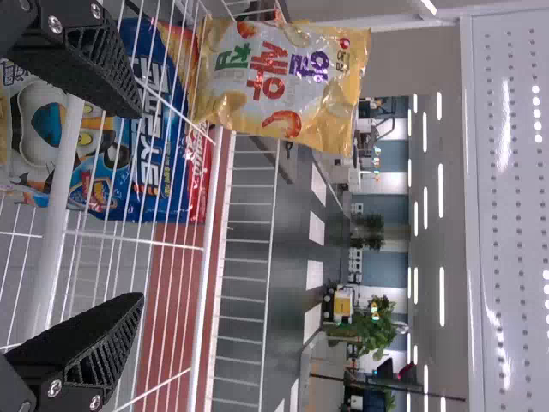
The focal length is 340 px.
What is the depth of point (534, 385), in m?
0.361
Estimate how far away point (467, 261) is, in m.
0.400
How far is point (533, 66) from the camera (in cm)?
42.0
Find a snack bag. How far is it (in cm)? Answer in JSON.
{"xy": [275, 79], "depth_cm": 43.8}
